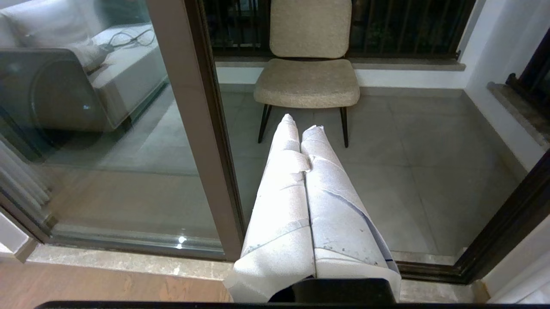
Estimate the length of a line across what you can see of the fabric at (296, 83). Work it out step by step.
True span ≈ 63.1 cm
Edge pixels: (256, 83), (358, 83)
Span in the image = 358 − 256 = 102 px
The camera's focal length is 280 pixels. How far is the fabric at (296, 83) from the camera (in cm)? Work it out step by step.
Distance from the camera = focal length × true span / span in the image = 280 × 63.1 / 102 = 173.2 cm
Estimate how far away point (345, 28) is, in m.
1.886
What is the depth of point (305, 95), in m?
1.653
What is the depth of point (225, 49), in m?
2.408
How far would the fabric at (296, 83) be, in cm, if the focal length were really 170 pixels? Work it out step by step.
Distance from the camera = focal length × true span / span in the image = 170 × 63.1 / 102 = 105.2 cm
